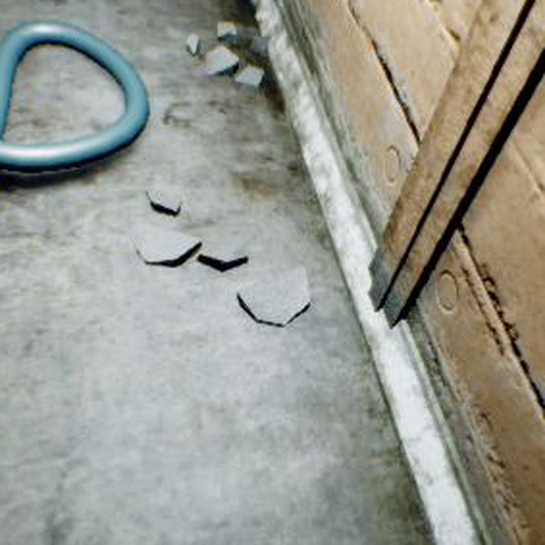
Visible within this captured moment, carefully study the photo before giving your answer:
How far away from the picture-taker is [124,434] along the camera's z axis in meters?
1.82

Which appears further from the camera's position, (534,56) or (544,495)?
(544,495)

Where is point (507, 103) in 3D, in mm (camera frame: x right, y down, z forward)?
(519, -366, 1355)

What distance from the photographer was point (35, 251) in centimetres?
219

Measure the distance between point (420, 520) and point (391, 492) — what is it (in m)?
0.12

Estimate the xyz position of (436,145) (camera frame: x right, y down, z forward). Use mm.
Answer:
(434, -327, 1624)

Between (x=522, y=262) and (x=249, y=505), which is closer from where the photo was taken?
(x=522, y=262)

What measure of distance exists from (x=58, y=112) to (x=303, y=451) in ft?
5.58

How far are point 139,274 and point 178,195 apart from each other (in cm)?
40

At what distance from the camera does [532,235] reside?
4.43ft

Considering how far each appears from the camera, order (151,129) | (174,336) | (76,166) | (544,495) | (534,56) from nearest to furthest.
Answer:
(534,56) < (544,495) < (174,336) < (76,166) < (151,129)

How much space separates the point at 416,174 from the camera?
178cm

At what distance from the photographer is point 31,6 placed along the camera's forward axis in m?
3.03

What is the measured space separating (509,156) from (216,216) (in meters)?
1.24

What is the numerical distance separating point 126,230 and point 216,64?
3.39ft

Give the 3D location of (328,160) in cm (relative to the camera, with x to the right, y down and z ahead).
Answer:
(23, -44, 251)

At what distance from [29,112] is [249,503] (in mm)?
1790

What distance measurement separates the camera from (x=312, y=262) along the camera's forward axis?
2324 mm

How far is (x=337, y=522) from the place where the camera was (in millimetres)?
1732

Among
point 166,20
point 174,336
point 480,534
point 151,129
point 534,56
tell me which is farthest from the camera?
point 166,20

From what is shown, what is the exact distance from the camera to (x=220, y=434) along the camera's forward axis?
1858 mm

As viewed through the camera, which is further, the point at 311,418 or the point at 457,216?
the point at 311,418

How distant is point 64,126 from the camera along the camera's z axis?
2582 mm
